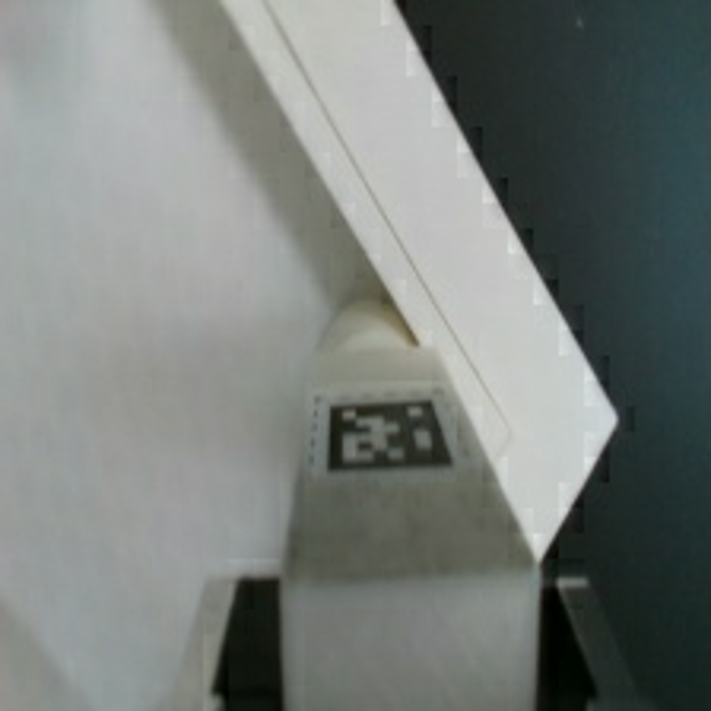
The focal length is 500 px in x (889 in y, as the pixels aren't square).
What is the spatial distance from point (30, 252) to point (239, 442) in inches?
2.62

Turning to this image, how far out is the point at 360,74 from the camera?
0.387 ft

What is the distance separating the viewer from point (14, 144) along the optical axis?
0.140 meters

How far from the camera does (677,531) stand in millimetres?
169

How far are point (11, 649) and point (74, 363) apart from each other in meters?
0.060

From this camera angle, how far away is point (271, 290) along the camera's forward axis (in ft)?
0.489

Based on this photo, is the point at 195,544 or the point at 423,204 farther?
the point at 195,544

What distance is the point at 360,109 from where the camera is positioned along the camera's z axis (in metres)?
0.119

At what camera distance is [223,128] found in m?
0.142

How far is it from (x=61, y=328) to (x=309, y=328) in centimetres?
7.2

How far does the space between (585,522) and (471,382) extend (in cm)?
6.6

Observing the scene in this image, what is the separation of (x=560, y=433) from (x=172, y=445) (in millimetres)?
112

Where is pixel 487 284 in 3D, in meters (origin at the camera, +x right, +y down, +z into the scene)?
(0.032, -0.009, 0.126)

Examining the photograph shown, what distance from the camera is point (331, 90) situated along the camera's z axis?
0.388 ft

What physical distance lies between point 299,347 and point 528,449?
0.221 ft

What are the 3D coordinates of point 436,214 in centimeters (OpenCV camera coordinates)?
(1.9, -1.9, 12.3)

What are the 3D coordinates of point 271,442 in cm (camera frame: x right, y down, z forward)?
(-2.8, 1.6, 15.5)

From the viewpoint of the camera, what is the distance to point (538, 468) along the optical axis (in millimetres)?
134

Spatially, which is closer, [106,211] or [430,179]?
[430,179]

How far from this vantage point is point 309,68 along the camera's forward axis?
0.118m
